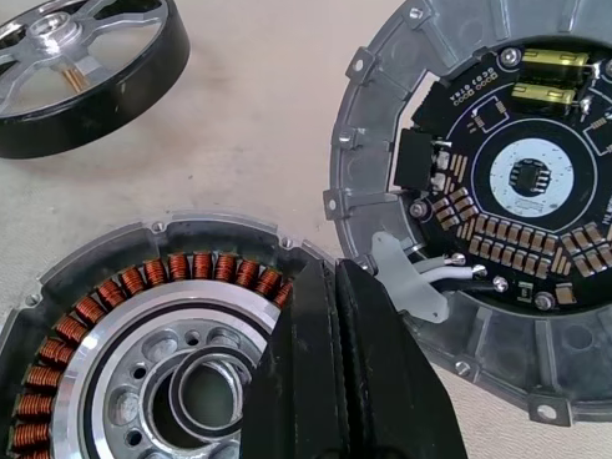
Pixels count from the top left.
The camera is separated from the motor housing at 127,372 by 11 cm.
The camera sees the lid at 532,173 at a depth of 10 cm.
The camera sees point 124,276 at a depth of 13 cm.
